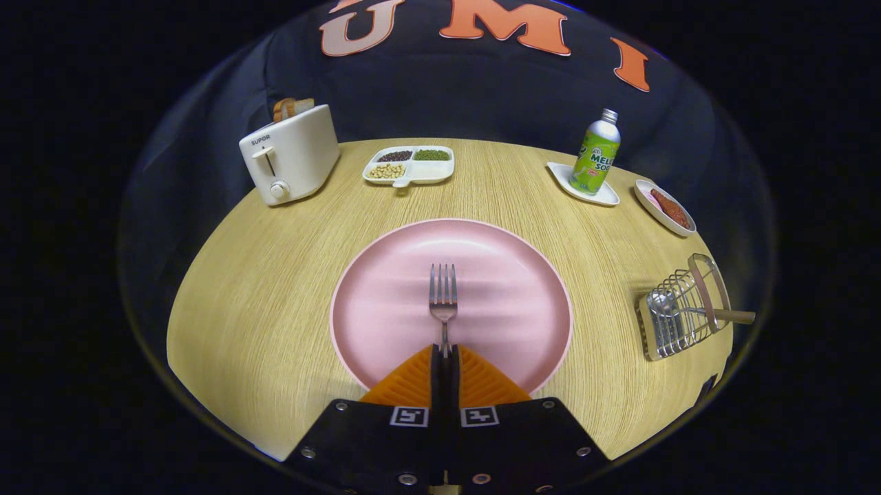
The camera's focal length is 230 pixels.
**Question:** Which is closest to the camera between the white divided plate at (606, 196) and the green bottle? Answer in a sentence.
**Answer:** The green bottle is closer to the camera.

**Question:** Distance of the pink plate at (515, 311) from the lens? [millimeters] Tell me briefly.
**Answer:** Approximately 185 millimeters.

